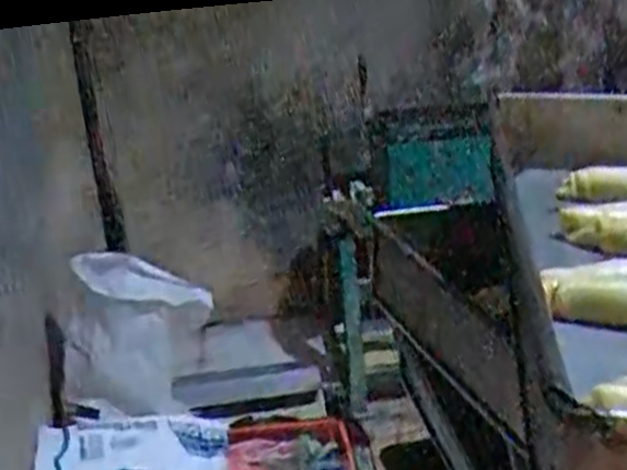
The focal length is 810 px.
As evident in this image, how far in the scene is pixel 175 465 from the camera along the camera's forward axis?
1950 millimetres

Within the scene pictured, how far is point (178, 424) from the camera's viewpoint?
1.818 meters

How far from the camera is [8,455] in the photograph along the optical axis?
140.2 cm

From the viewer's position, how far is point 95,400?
1.672 metres

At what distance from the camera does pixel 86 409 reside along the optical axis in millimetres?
1644

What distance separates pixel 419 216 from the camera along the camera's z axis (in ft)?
1.688

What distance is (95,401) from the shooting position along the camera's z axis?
167.1cm

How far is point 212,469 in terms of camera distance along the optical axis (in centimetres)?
185.7

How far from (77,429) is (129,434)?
0.349ft

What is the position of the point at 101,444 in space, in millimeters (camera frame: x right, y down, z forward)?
(-442, 437, 1702)

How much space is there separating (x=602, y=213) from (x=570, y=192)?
9.7cm

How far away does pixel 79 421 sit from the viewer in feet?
5.478

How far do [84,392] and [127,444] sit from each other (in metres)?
0.166

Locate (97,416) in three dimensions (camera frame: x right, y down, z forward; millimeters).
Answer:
(-441, 373, 1672)

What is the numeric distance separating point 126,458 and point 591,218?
4.811 feet

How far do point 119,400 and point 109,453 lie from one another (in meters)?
0.109

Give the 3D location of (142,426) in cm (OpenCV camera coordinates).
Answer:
(-36.6, 41.3, 175.0)

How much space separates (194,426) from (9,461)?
48.6 centimetres
